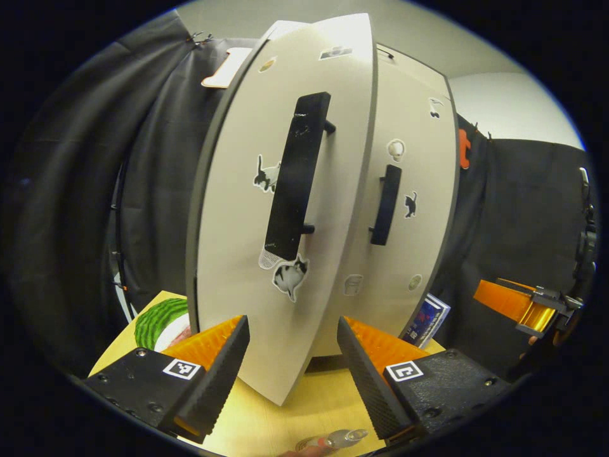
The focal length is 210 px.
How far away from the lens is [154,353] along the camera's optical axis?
2.30 inches

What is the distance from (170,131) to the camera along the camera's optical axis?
21.05 inches

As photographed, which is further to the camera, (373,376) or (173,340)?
(173,340)

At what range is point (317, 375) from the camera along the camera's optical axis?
380mm

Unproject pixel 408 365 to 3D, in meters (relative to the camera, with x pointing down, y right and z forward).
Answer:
(0.070, 0.048, 0.062)

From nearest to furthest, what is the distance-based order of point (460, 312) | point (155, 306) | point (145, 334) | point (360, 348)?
point (360, 348), point (145, 334), point (155, 306), point (460, 312)

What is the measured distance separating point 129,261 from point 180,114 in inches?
25.86

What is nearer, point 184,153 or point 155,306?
point 155,306

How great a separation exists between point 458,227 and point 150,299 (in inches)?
49.33

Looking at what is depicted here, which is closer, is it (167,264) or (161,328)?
(161,328)

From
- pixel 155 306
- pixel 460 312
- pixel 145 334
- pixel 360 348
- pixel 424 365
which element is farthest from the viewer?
pixel 460 312

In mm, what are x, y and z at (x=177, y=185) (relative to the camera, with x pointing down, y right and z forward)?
(-169, -432, 585)

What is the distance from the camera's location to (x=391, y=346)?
3.55 inches

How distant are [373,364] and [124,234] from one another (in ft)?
2.70

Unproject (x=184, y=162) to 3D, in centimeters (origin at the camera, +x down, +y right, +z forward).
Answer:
(-26.2, -41.0, 57.8)

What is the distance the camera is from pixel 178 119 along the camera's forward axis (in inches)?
20.96

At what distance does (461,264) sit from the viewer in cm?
61.0

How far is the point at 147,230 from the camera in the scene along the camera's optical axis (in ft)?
1.86

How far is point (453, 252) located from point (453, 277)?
119 millimetres

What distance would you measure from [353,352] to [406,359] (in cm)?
3.3

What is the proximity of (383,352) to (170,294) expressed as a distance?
0.81 metres

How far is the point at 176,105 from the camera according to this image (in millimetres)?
515

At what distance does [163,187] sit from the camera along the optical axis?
0.57 meters
